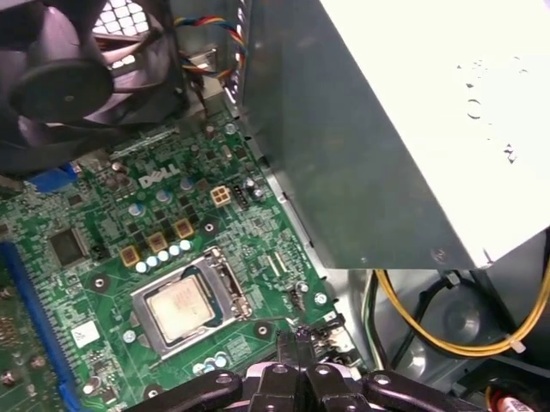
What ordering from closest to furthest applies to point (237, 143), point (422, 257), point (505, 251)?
point (505, 251)
point (422, 257)
point (237, 143)

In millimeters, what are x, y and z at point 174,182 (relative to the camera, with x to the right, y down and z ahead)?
(-67, -19, 228)

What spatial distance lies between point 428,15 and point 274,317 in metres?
0.181

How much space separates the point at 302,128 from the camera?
16.2 centimetres

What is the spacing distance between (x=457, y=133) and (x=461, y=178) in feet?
0.045

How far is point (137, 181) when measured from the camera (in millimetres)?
224

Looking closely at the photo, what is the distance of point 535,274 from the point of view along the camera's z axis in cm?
19.8

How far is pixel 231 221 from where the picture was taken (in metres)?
0.228

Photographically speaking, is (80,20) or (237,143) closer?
(80,20)

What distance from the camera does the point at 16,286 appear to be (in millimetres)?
192

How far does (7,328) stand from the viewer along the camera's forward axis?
0.553ft

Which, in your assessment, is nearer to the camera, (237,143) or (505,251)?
(505,251)

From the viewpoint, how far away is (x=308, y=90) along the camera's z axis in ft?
0.450

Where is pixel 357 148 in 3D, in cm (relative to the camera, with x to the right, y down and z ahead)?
(3.0, -2.2, 12.3)

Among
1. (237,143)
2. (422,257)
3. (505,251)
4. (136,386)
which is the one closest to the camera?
(505,251)

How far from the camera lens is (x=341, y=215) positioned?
167 millimetres

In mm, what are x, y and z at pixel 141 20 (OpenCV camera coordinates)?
(-63, -89, 157)

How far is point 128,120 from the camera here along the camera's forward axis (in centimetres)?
17.5

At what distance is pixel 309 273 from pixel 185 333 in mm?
88

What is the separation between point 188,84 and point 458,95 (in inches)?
6.10

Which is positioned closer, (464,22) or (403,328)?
(464,22)

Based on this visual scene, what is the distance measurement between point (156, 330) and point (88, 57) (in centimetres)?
15.4

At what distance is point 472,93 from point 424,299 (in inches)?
7.16
